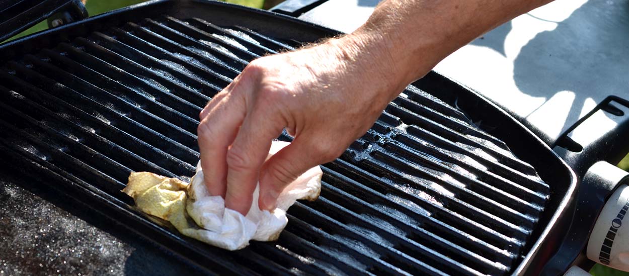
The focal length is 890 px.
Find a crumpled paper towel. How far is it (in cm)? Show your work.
Pixel: (213, 209)
Endpoints: (123, 190), (313, 200)
Size in the image = √((313 - 123)² + (200 - 190)²) = 190 px
Real size ≈ 14.0 cm
Depth = focal length · real size / size in the image = 890 · 14.0 / 190 = 65.6 cm
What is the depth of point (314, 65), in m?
0.610
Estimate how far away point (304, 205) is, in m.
0.696
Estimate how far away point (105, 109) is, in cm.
75.3
